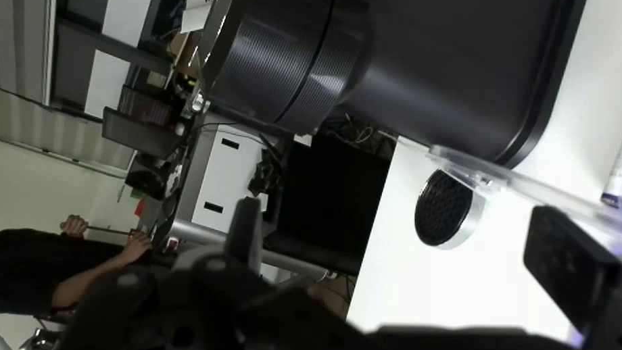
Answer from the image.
which one closer to camera, the person at <24, 264> or the worktop at <504, 282>? Return JSON.
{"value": "worktop"}
please estimate depth for the surface at <605, 107>
In cm, please. Return JSON.
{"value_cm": 41.0}
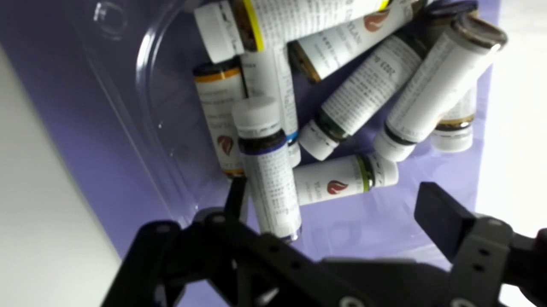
which one closer to camera, the surface at <449, 24> or the surface at <207, 123>? Return JSON.
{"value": "surface at <449, 24>"}
please estimate depth for the surface at <18, 28>
In cm, please. Return JSON.
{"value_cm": 15.8}
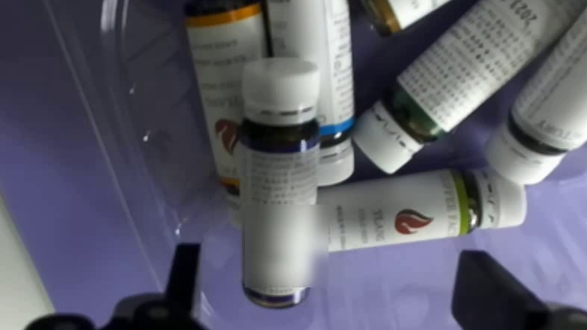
please estimate depth for the white-capped bottle at <280, 183>
In cm, please. Return JSON.
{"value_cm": 16.3}
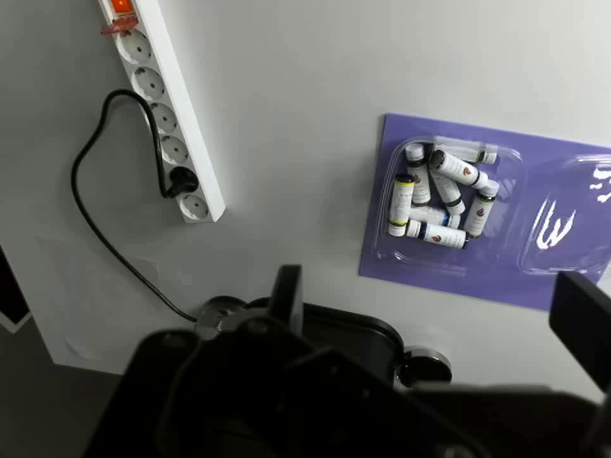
please estimate depth for the power strip at <171, 121>
In cm, please. Return JSON.
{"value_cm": 58.3}
